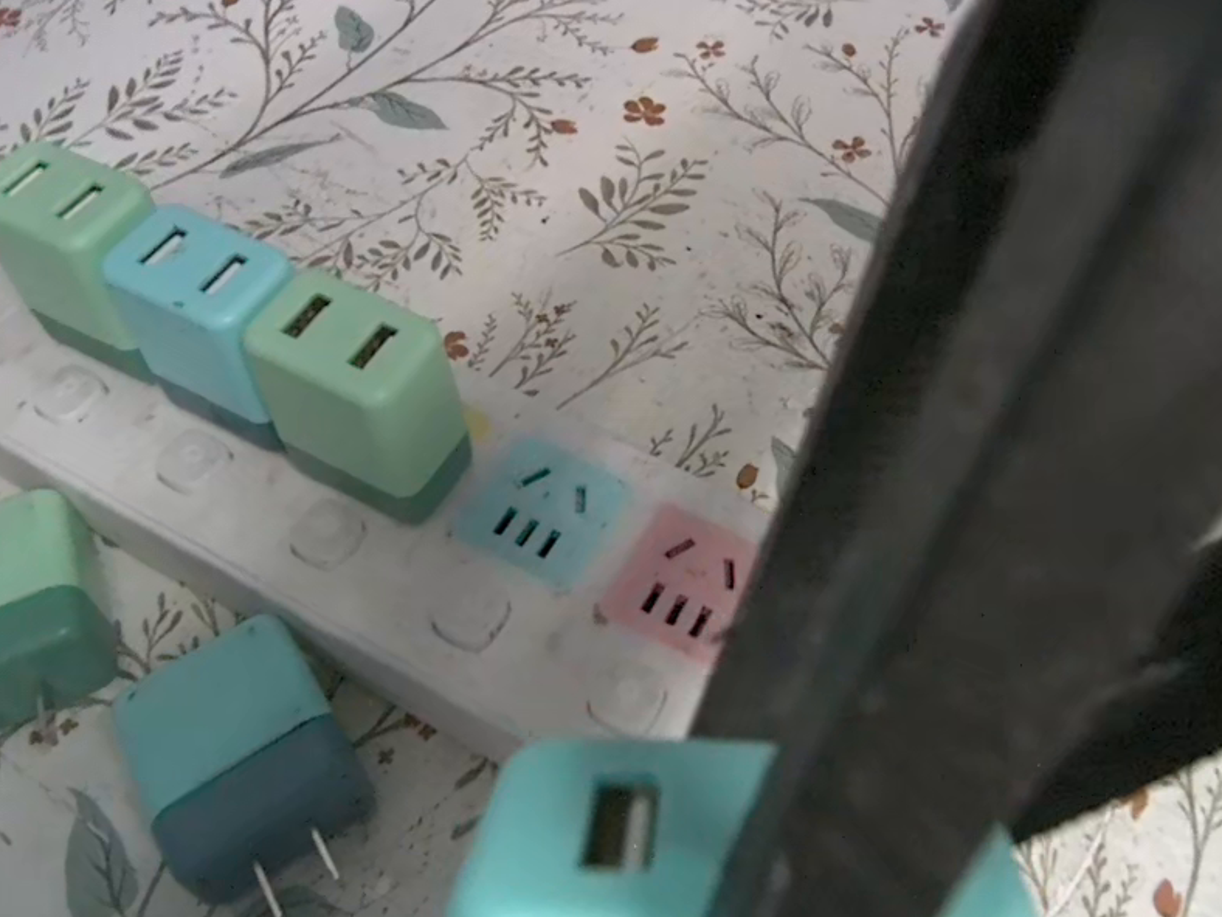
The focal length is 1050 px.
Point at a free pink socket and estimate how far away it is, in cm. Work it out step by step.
Pixel: (683, 582)
Edge pixels: (653, 642), (707, 522)
Span in pixels = √((707 − 653)² + (642 − 522)²) = 132 px
True span ≈ 3.1 cm
Depth = focal length × true span ÷ span in pixels = 1050 × 3.1 ÷ 132 = 24.7 cm
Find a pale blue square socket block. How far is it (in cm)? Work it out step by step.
Pixel: (186, 272)
Edge pixels: (169, 391), (245, 236)
Span in pixels = √((245 − 169)² + (391 − 236)²) = 173 px
True span ≈ 4.3 cm
Depth = focal length × true span ÷ span in pixels = 1050 × 4.3 ÷ 173 = 26.1 cm
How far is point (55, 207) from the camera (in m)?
0.247
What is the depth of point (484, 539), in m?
0.255
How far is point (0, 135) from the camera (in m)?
0.373
